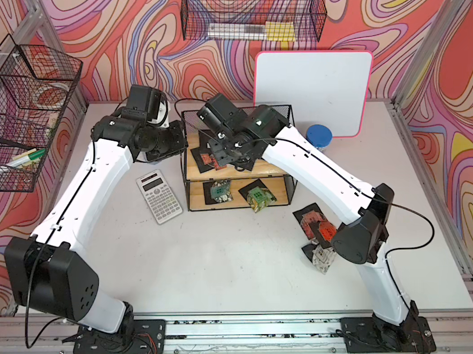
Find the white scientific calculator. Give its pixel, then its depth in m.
(157, 194), 0.971 m
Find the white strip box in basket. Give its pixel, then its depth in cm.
(217, 32), 83.6 cm
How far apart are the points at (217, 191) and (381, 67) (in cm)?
72.8
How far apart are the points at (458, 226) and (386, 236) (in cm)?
56.3
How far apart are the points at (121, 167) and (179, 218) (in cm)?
44.8
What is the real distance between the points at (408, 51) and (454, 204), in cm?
50.6
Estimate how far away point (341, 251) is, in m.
0.559
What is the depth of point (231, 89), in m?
1.233
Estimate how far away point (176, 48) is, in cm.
109.6
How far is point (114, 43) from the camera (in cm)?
107.9
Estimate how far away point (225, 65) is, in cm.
115.1
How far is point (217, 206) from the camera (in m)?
0.946
